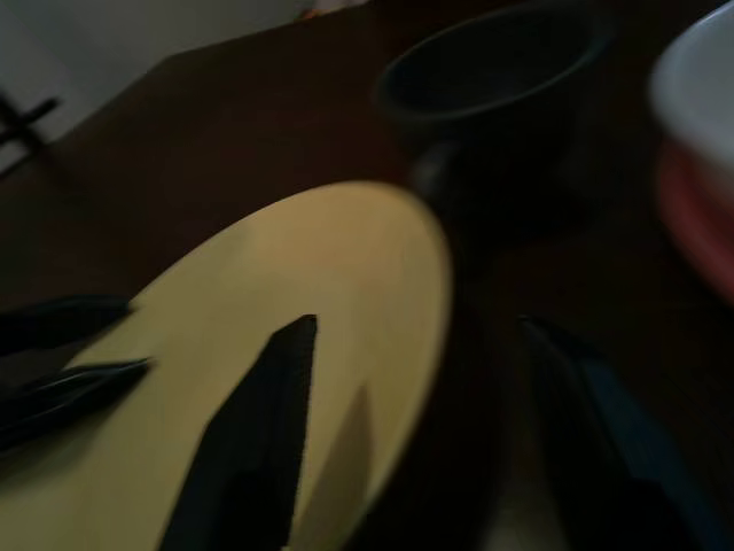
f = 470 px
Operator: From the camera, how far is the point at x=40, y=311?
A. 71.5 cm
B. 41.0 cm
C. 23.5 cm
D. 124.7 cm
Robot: C
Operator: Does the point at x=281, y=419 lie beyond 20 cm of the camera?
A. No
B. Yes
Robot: A
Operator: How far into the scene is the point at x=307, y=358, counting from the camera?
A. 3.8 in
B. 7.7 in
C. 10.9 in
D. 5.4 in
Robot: A
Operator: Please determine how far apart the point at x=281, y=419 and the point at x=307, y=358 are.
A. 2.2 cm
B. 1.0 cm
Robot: A
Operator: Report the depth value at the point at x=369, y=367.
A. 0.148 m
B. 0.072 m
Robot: A
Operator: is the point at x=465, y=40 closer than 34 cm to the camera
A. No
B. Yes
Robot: B
